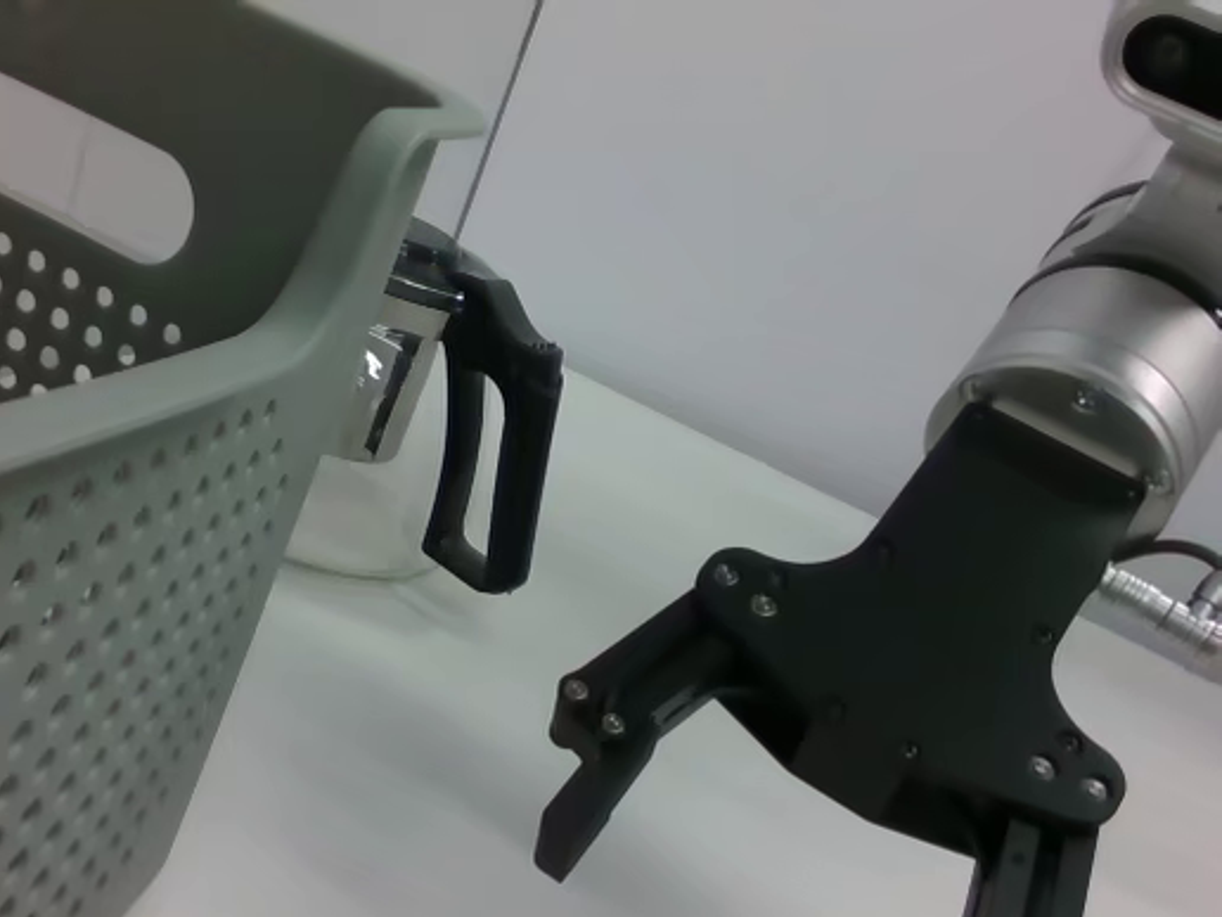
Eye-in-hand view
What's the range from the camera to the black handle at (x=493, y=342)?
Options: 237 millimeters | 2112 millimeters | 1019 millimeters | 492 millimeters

492 millimeters

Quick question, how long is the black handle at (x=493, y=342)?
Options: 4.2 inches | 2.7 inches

4.2 inches

